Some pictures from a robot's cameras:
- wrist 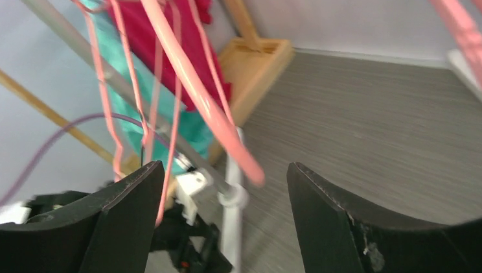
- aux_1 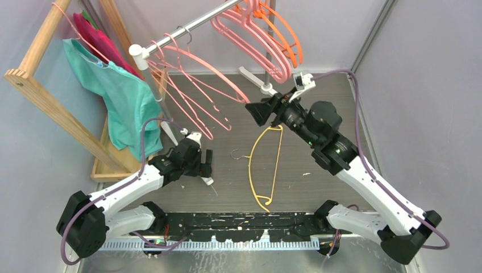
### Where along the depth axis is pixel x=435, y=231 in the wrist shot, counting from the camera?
About 1.8 inches.

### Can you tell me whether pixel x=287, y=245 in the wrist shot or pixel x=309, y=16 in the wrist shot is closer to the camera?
Pixel x=287, y=245 in the wrist shot.

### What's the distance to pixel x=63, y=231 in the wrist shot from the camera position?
About 2.3 inches.

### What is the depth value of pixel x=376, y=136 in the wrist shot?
About 21.8 inches.

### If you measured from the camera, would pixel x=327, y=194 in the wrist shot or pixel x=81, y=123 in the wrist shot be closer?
Pixel x=327, y=194 in the wrist shot.

